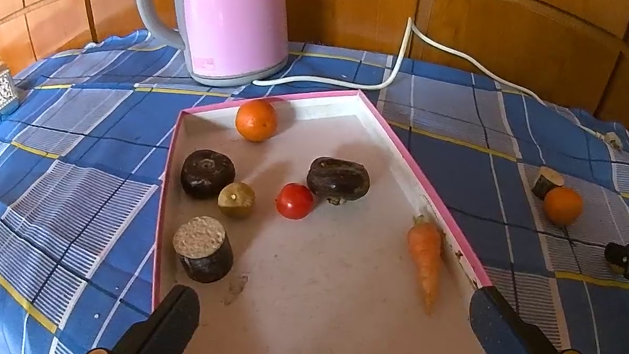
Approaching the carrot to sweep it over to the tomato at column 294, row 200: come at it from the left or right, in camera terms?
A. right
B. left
A
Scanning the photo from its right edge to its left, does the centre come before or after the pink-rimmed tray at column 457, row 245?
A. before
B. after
B
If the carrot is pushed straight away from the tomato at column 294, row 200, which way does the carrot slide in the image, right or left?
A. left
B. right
B
